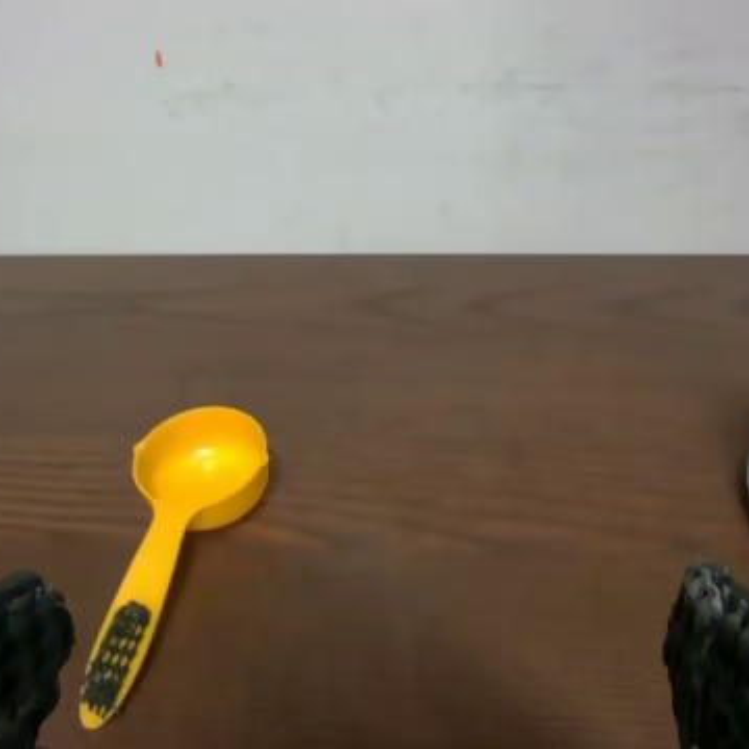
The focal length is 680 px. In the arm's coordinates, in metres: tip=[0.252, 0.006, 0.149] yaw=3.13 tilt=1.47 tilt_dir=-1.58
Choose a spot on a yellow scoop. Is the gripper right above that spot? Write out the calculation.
Yellow scoop: pixel (198, 458)
Going straight down, the gripper lands: below the picture
Offset right in the picture ≈ -0.092 m
Offset up in the picture ≈ 0.208 m
Picture right, in the arm's axes = (cos(yaw), sin(yaw)) = (cos(3.13), sin(3.13)) = (-1.000, 0.012)
Picture up, in the arm's axes = (-sin(yaw), cos(yaw)) = (-0.012, -1.000)
Move = offset right × picture right + offset up × picture up = -0.092 × (-1.000, 0.012) + 0.208 × (-0.012, -1.000) = (0.090, -0.209) m
Goal = tip + move = (0.252, 0.006) + (0.090, -0.209) = (0.342, -0.203) m
Distance to move = √(0.090² + (-0.209)²) = 0.228 m
Lined up (within 0.02 m)? 0.228 ≥ 0.02, so no
